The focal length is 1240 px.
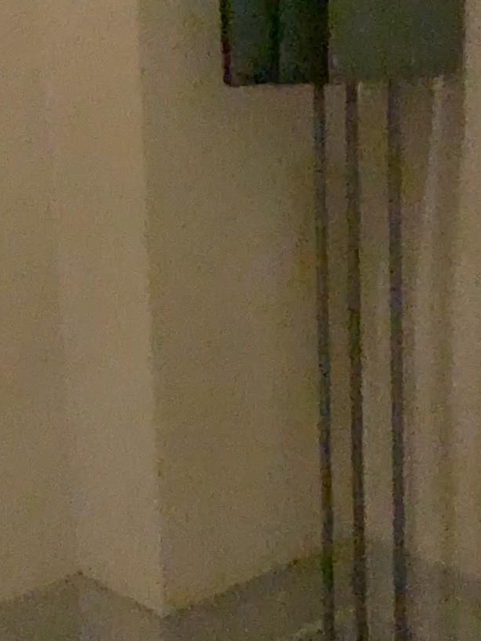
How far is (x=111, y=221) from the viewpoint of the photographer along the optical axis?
8.11ft

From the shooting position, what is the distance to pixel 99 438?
8.60 feet

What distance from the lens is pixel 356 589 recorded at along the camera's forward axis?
295 cm

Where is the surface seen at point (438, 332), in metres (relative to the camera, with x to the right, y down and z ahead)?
(0.43, 0.03, 2.66)

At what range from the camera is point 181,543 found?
260cm

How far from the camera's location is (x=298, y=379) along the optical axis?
276cm

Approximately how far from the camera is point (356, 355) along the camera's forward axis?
2.79 metres

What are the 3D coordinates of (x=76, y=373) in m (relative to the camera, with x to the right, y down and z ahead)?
(-0.34, 0.11, 2.60)

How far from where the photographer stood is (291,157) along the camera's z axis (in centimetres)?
263

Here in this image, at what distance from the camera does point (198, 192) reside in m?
2.48

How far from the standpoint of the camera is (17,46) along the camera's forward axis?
2.45 m
